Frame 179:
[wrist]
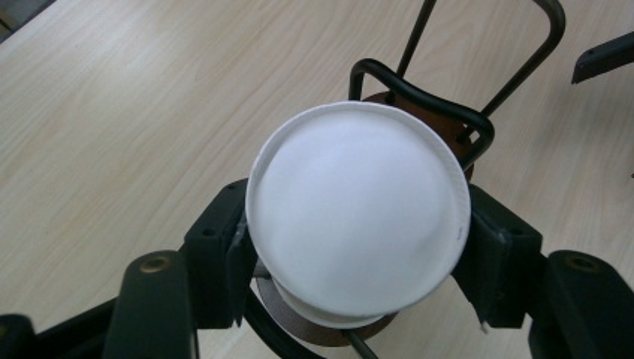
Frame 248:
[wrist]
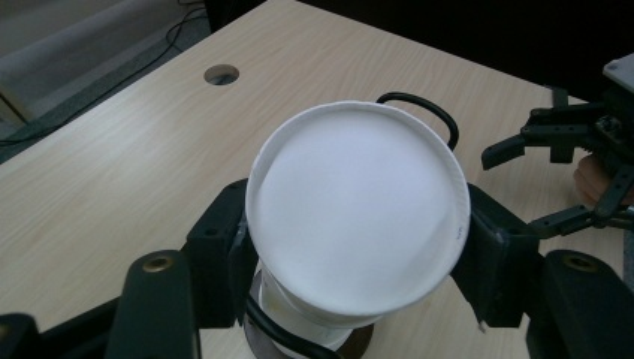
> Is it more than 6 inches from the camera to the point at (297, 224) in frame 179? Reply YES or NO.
NO.
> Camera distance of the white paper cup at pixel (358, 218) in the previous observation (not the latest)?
3.0 inches.
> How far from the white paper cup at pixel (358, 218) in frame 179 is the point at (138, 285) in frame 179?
1.9 inches.
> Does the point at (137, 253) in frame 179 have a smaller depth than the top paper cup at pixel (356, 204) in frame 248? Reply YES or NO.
NO.
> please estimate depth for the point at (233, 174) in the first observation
10.0 inches.
